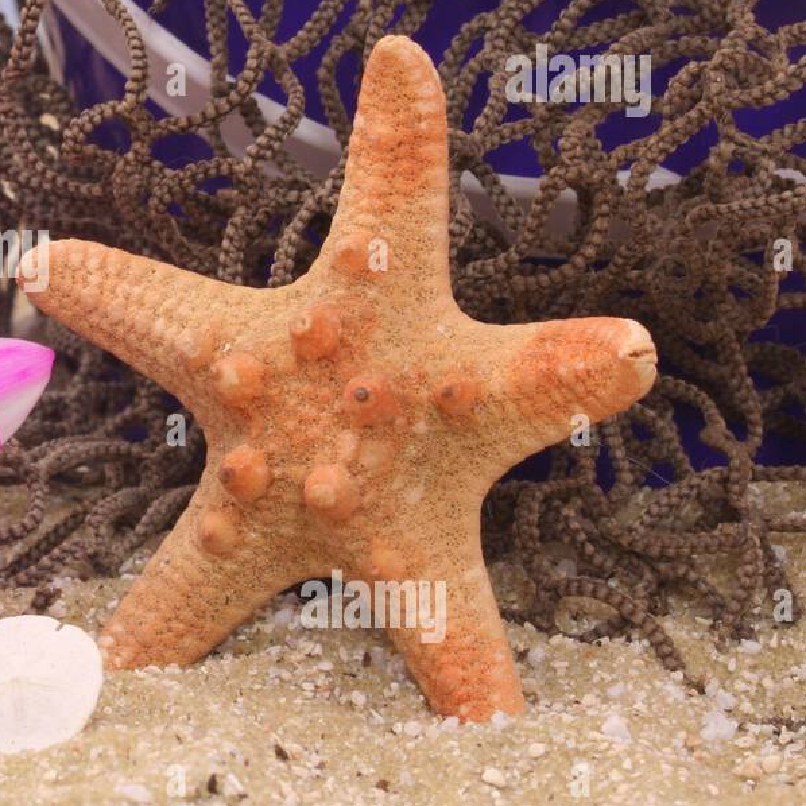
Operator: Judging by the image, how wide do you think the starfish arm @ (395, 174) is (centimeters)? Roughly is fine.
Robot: 1 centimetre
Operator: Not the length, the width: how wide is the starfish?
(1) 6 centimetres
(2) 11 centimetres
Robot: 1
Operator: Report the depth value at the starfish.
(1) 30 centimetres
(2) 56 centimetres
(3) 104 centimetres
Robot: 1
